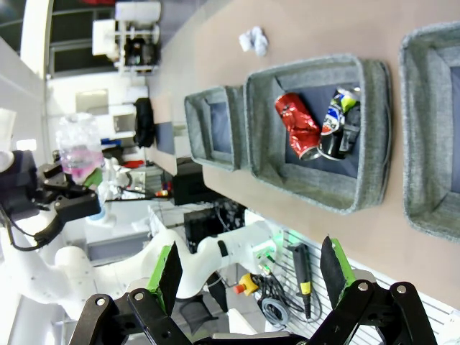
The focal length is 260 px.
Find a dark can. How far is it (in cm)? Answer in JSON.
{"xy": [342, 120], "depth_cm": 36.1}
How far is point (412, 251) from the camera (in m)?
0.319
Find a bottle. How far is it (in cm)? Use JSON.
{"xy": [77, 134], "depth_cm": 28.5}
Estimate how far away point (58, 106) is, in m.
4.876
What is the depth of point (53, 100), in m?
4.781
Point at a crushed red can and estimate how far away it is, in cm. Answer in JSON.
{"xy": [304, 131], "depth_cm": 45.4}
